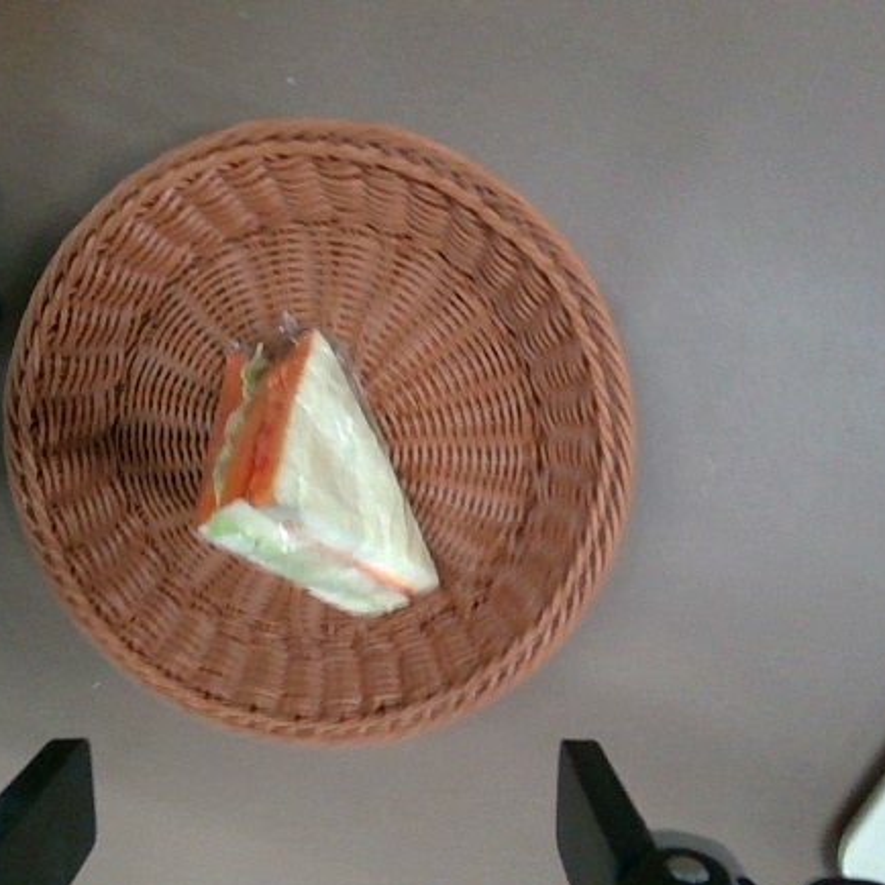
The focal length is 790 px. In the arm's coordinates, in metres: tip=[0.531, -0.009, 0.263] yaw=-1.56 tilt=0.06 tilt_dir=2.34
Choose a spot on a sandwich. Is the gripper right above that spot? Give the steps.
Sandwich: at (313, 482)
Where the gripper would land: (380, 530)
Gap right in the picture ≈ -0.024 m
Gap up in the picture ≈ 0.028 m
Picture right, in the arm's axes = (cos(yaw), sin(yaw)) = (cos(-1.56), sin(-1.56)) = (0.011, -1.000)
Picture up, in the arm's axes = (-sin(yaw), cos(yaw)) = (1.000, 0.011)
Move = gap right × picture right + gap up × picture up = -0.024 × (0.011, -1.000) + 0.028 × (1.000, 0.011) = (0.028, 0.024) m
Target = tip + move = (0.531, -0.009) + (0.028, 0.024) = (0.559, 0.015) m
Distance to move = √(0.028² + 0.024²) = 0.037 m
Lined up (within 0.02 m)? 0.037 ≥ 0.02, so no
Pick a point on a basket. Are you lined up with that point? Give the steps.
Basket: at (518, 368)
Where the gripper would land: (380, 530)
Gap right in the picture ≈ 0.066 m
Gap up in the picture ≈ 0.067 m
Picture right, in the arm's axes = (cos(yaw), sin(yaw)) = (cos(-1.56), sin(-1.56)) = (0.011, -1.000)
Picture up, in the arm's axes = (-sin(yaw), cos(yaw)) = (1.000, 0.011)
Move = gap right × picture right + gap up × picture up = 0.066 × (0.011, -1.000) + 0.067 × (1.000, 0.011) = (0.068, -0.065) m
Target = tip + move = (0.531, -0.009) + (0.068, -0.065) = (0.599, -0.074) m
Distance to move = √(0.068² + (-0.065)²) = 0.094 m
Lined up (within 0.02 m)? 0.094 ≥ 0.02, so no
